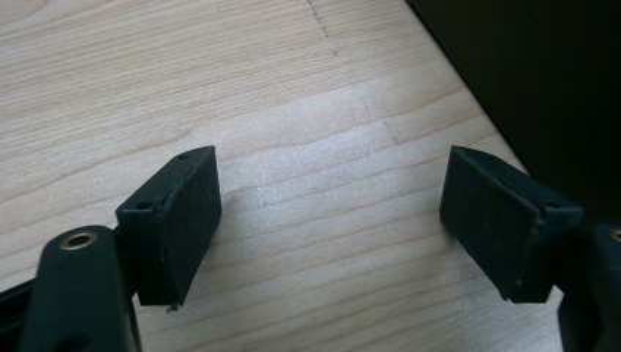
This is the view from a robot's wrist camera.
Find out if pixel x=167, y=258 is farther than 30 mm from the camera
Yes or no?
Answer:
yes
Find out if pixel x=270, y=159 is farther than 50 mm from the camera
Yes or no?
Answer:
yes
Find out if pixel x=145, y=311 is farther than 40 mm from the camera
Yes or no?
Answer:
yes
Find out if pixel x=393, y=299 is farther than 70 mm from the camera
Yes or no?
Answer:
yes
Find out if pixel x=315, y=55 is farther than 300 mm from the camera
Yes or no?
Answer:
no
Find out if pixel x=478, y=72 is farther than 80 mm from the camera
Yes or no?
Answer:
yes
